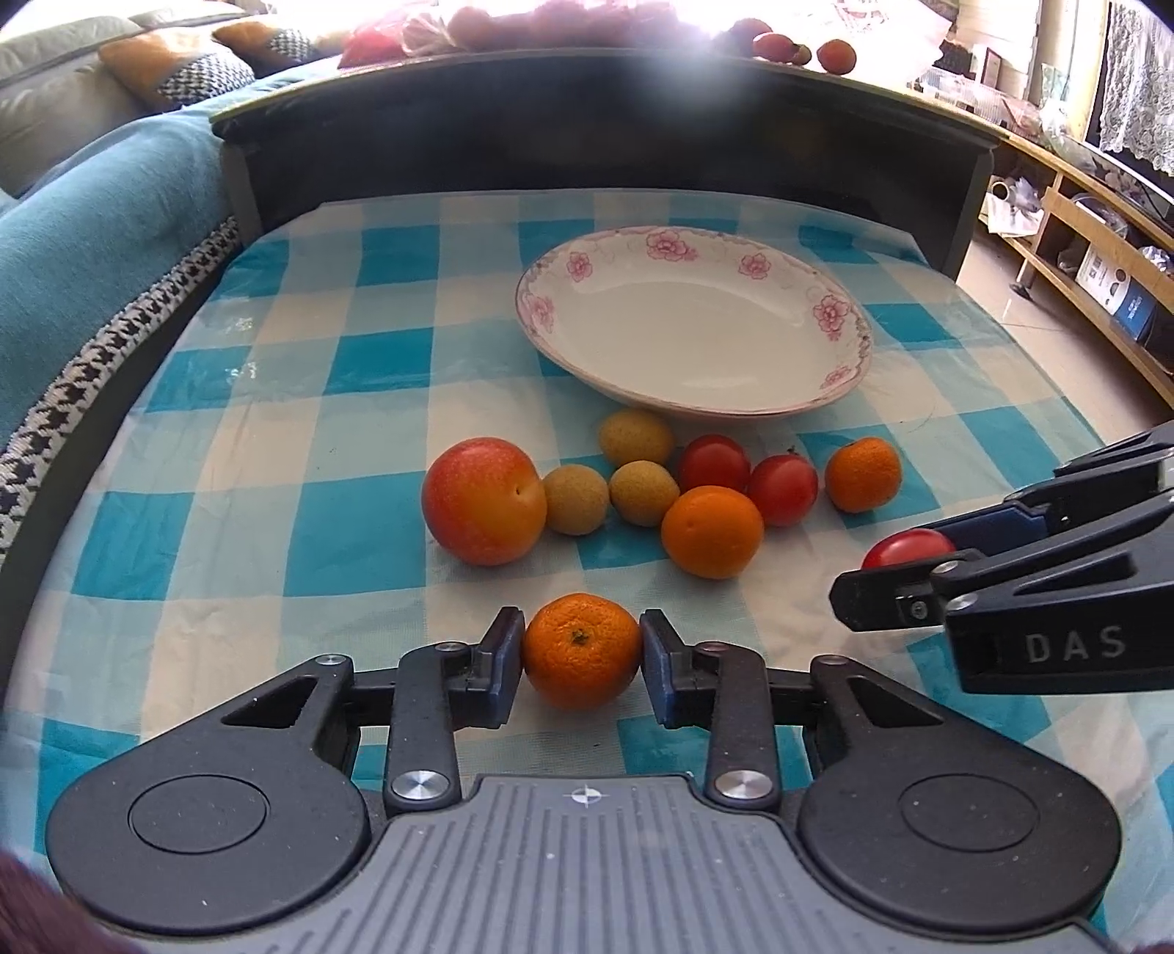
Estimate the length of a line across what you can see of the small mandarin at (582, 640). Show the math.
True size ~ 3.2 cm
Opposite edges: (582, 592), (582, 710)
Size in the image = 710 - 592 = 118 px
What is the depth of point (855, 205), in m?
0.383
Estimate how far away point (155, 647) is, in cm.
15.4
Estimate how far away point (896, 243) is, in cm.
37.8
